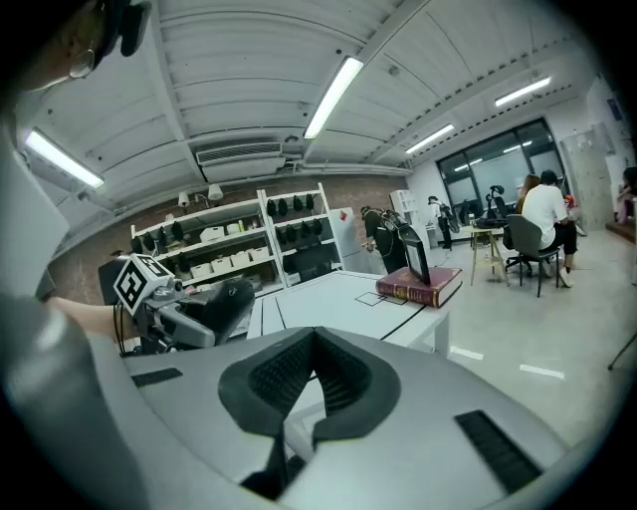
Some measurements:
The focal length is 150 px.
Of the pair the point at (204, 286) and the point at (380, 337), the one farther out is the point at (204, 286).
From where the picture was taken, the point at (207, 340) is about 0.5 ft away.
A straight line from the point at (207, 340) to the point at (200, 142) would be 9.1 ft long.
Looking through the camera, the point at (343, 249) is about 8.4 ft away.
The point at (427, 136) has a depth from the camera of 7.4 ft.
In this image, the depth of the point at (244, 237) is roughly 7.5 ft.
